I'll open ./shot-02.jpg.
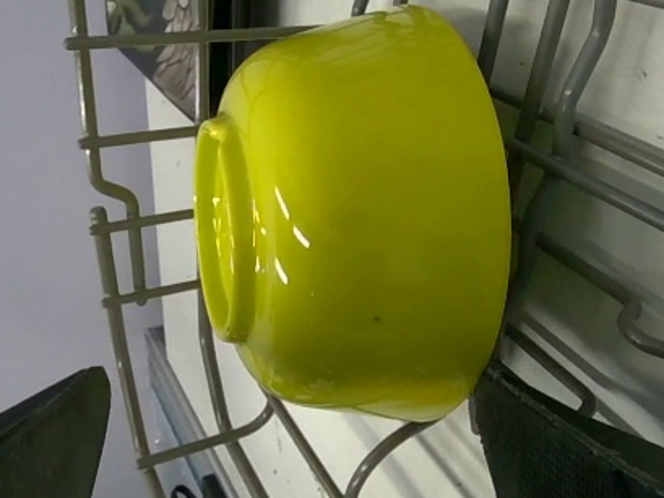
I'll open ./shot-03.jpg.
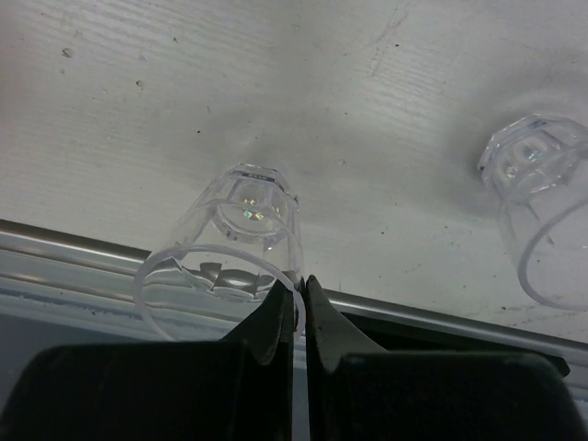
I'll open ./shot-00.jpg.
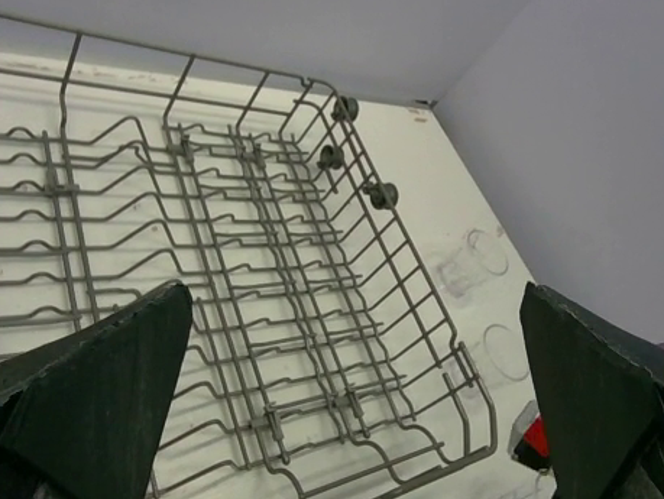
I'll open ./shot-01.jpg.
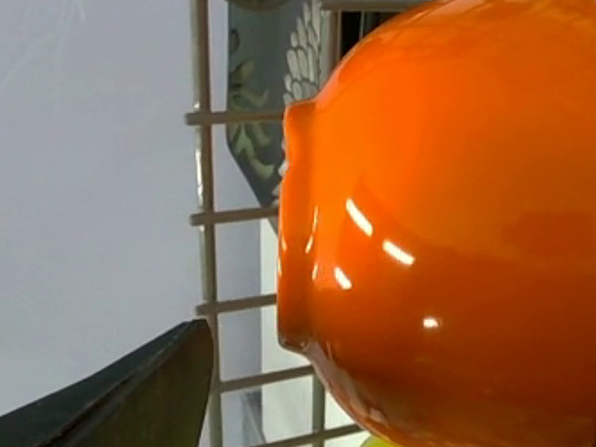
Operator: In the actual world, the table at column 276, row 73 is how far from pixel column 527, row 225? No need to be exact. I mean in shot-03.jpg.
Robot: 16 centimeters
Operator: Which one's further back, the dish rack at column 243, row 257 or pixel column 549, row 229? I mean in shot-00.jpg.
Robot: Pixel column 549, row 229
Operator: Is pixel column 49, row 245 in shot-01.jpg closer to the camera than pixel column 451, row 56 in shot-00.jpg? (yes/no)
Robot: Yes
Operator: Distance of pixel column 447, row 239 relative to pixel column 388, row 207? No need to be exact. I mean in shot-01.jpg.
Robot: 1 centimeter
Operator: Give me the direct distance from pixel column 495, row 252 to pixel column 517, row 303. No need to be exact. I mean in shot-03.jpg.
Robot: 6 centimeters
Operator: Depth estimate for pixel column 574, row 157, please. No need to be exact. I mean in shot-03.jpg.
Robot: 18 centimeters
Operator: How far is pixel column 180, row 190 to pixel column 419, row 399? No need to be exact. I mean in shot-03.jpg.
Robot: 19 centimeters
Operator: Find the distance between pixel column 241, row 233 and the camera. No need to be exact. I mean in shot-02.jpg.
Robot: 14 centimeters
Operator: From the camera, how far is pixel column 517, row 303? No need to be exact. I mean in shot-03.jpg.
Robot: 25 centimeters
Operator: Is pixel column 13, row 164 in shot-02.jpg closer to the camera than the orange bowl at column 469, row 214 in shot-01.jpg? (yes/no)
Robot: No
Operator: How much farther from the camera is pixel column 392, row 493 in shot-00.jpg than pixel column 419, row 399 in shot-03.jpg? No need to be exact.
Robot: 39 centimeters
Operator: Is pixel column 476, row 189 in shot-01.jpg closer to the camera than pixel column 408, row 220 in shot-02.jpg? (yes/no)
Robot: Yes
